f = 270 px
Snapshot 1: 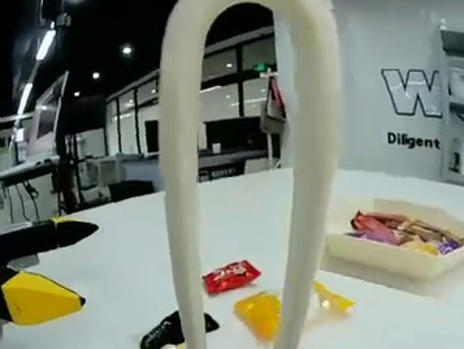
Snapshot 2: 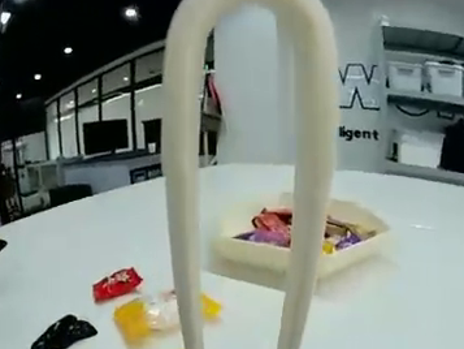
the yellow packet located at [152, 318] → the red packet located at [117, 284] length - 0.2 ft
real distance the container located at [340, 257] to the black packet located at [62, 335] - 0.7 ft
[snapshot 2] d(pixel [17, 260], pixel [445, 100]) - 7.4 ft
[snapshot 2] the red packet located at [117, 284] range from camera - 0.7 ft
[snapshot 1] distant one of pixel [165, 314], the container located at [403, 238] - The container located at [403, 238]
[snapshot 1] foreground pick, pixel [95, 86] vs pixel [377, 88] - Pixel [377, 88]
